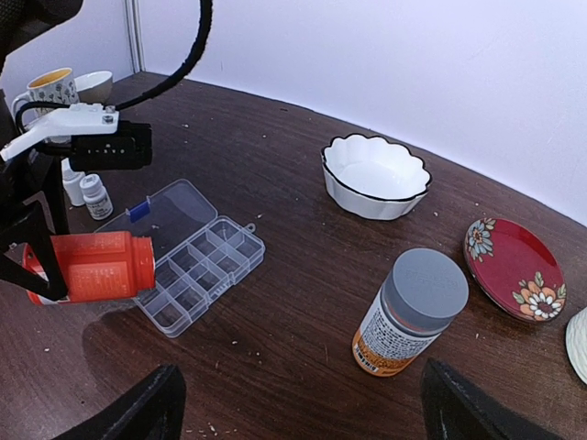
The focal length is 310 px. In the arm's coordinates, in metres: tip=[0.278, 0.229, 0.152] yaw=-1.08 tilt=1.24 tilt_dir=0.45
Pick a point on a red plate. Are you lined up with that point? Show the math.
Red plate: at (510, 263)
Spot straight below the gripper: (286, 435)
Error right in the image ≈ 0.271 m
Error up in the image ≈ 0.164 m
Image right, in the arm's axes = (cos(yaw), sin(yaw)) = (cos(-1.08), sin(-1.08)) = (0.471, -0.882)
Image up, in the arm's axes = (-sin(yaw), cos(yaw)) = (0.882, 0.471)
Move = error right · image right + error up · image up = 0.271 · (0.471, -0.882) + 0.164 · (0.882, 0.471) = (0.272, -0.162) m
Goal = tip + move = (0.278, 0.229) + (0.272, -0.162) = (0.550, 0.067) m
Distance to move = √(0.272² + (-0.162)²) = 0.317 m
Lined up (within 0.02 m)? 0.317 ≥ 0.02, so no
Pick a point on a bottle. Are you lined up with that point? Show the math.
Bottle: at (423, 293)
Spot straight below the gripper: (286, 435)
Error right in the image ≈ 0.073 m
Error up in the image ≈ 0.061 m
Image right, in the arm's axes = (cos(yaw), sin(yaw)) = (cos(-1.08), sin(-1.08)) = (0.471, -0.882)
Image up, in the arm's axes = (-sin(yaw), cos(yaw)) = (0.882, 0.471)
Move = error right · image right + error up · image up = 0.073 · (0.471, -0.882) + 0.061 · (0.882, 0.471) = (0.088, -0.036) m
Goal = tip + move = (0.278, 0.229) + (0.088, -0.036) = (0.366, 0.193) m
Distance to move = √(0.088² + (-0.036)²) = 0.095 m
Lined up (within 0.02 m)? 0.095 ≥ 0.02, so no
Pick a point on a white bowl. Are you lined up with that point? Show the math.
White bowl: at (376, 181)
Spot straight below the gripper: (286, 435)
Error right in the image ≈ 0.116 m
Error up in the image ≈ 0.302 m
Image right, in the arm's axes = (cos(yaw), sin(yaw)) = (cos(-1.08), sin(-1.08)) = (0.471, -0.882)
Image up, in the arm's axes = (-sin(yaw), cos(yaw)) = (0.882, 0.471)
Move = error right · image right + error up · image up = 0.116 · (0.471, -0.882) + 0.302 · (0.882, 0.471) = (0.321, 0.040) m
Goal = tip + move = (0.278, 0.229) + (0.321, 0.040) = (0.599, 0.269) m
Distance to move = √(0.321² + 0.040²) = 0.323 m
Lined up (within 0.02 m)? 0.323 ≥ 0.02, so no
